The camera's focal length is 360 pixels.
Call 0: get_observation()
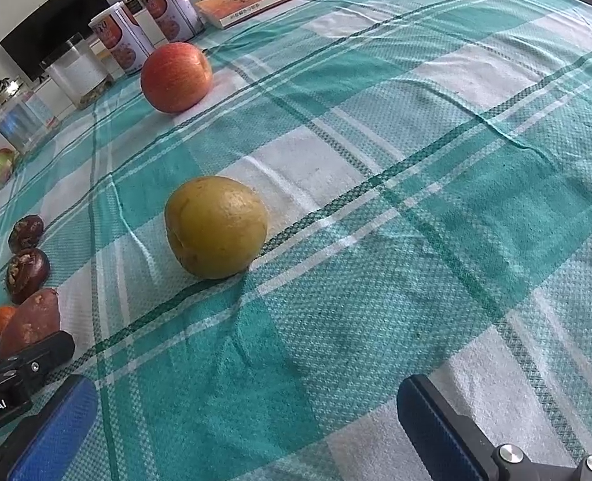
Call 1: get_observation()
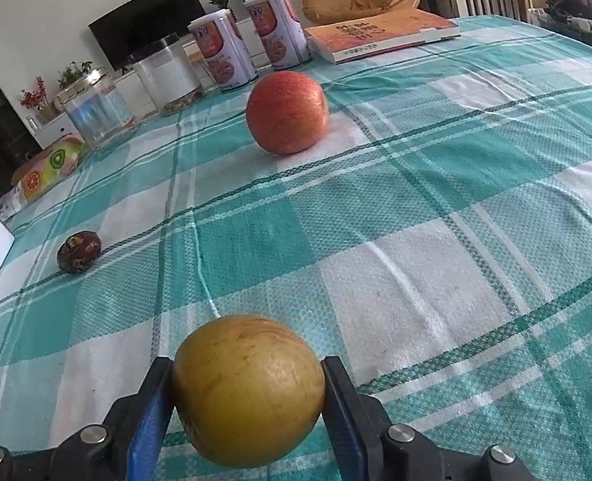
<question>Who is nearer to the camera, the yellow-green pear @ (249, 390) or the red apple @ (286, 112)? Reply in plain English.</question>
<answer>In this photo, of the yellow-green pear @ (249, 390) and the red apple @ (286, 112), the one closer to the camera is the yellow-green pear.</answer>
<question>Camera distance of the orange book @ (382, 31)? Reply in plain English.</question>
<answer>The depth of the orange book @ (382, 31) is 17.1 in.</answer>
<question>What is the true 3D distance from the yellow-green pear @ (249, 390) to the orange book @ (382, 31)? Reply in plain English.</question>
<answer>The distance of the yellow-green pear @ (249, 390) from the orange book @ (382, 31) is about 19.9 in.</answer>
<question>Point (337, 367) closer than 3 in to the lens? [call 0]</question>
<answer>No</answer>
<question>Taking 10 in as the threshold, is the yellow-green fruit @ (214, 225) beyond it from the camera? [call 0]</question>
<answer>No</answer>
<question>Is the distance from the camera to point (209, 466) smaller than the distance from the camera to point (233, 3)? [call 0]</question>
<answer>Yes</answer>
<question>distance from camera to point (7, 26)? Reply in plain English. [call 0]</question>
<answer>The distance from the camera to point (7, 26) is 65.9 in.</answer>
